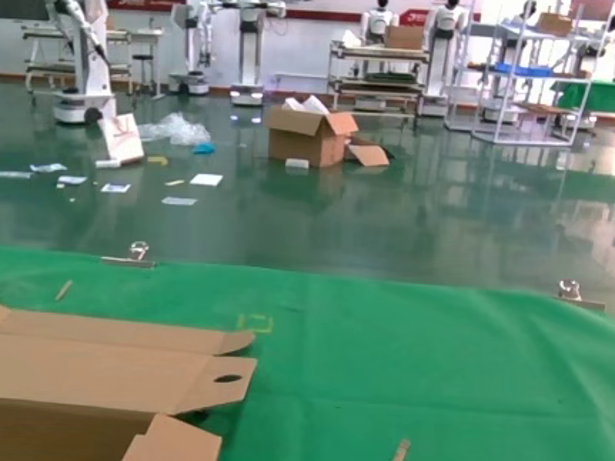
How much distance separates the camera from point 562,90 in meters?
4.980

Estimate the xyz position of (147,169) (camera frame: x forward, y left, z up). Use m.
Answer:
(3.812, 1.096, 0.417)

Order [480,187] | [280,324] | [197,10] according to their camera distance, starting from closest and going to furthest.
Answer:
[280,324], [480,187], [197,10]

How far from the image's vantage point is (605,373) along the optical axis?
0.570 metres

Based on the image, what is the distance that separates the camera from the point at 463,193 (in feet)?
12.394

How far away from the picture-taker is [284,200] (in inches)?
135.60

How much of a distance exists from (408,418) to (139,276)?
400 mm

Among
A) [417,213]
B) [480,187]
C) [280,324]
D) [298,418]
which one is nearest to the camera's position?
[298,418]

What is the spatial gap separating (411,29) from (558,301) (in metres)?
5.087

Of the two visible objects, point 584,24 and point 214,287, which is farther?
point 584,24

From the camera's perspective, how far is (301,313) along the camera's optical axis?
0.647 metres

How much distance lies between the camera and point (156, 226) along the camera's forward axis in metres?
2.904

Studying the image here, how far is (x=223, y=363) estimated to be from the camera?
0.506 metres

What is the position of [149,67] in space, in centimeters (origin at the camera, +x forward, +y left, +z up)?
(580.9, 164.1, 167.4)

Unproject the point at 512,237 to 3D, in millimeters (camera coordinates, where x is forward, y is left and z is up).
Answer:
(3100, -1112, -44)

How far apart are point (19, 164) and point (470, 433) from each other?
384.2 cm

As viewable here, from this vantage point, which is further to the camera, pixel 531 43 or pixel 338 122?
pixel 531 43

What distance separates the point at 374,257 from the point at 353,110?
320.9cm

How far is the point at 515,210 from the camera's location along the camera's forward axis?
3.529 metres

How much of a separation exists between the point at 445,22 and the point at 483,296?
16.739 ft

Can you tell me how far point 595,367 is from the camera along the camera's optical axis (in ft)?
1.904

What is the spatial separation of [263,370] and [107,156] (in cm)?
373.2

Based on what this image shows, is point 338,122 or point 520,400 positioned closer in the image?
point 520,400
